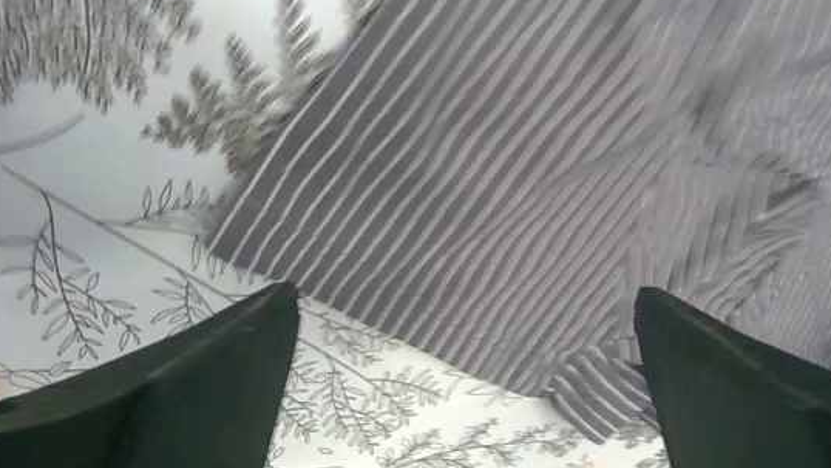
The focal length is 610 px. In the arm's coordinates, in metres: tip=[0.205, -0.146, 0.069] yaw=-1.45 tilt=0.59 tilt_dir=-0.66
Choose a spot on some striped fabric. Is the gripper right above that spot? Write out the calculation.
Striped fabric: pixel (680, 71)
Going straight down, the gripper lands at: (395, 215)
Offset right in the picture ≈ 0.104 m
Offset up in the picture ≈ 0.037 m
Picture right, in the arm's axes = (cos(yaw), sin(yaw)) = (cos(-1.45), sin(-1.45)) = (0.121, -0.993)
Picture up, in the arm's axes = (-sin(yaw), cos(yaw)) = (0.993, 0.121)
Move = offset right * picture right + offset up * picture up = 0.104 * (0.121, -0.993) + 0.037 * (0.993, 0.121) = (0.049, -0.099) m
New position = tip + move = (0.205, -0.146) + (0.049, -0.099) = (0.254, -0.245) m
Distance to move = sqrt(0.049^2 + (-0.099)^2) = 0.110 m
Lined up (within 0.02 m)? 0.110 >= 0.02, so no
